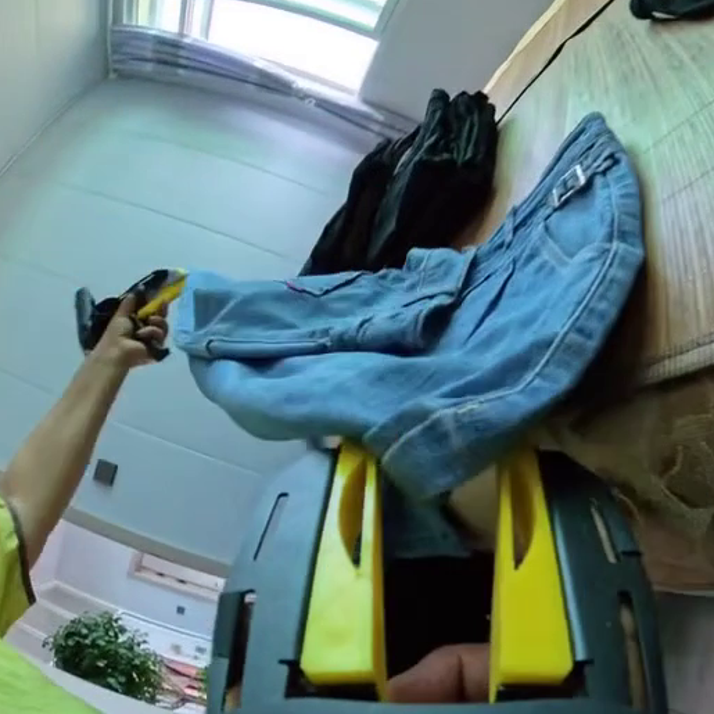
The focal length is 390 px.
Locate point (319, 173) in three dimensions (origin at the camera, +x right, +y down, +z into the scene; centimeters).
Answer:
(-31.8, -136.8, 285.4)

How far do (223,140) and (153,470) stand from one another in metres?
2.313

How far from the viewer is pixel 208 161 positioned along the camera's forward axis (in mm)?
2635

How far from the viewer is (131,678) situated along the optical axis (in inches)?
90.16

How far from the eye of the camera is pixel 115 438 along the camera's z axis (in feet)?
6.242

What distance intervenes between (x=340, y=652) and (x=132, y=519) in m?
2.275

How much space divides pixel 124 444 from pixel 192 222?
1402 mm

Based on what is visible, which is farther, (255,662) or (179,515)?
(179,515)

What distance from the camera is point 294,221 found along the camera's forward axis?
2651mm

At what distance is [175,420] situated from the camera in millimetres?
2014

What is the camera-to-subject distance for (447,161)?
68.1 centimetres

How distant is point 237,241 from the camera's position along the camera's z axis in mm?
2480

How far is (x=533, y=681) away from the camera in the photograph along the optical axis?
0.145ft

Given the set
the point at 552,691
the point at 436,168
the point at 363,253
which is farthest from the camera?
the point at 363,253

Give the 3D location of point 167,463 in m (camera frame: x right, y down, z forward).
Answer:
(-1.034, 0.507, 1.939)

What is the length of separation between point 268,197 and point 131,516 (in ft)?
7.010

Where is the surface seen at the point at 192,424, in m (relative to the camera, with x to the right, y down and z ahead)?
(-0.900, 0.323, 2.029)

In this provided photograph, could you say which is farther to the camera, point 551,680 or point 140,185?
point 140,185

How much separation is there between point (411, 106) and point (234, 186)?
1.341 meters

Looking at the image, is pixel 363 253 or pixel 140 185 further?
pixel 140 185

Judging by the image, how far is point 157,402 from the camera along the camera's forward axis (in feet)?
6.615

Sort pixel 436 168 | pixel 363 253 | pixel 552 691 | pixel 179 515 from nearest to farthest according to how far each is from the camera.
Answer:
pixel 552 691 < pixel 436 168 < pixel 363 253 < pixel 179 515

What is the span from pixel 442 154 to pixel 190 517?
1.987 metres
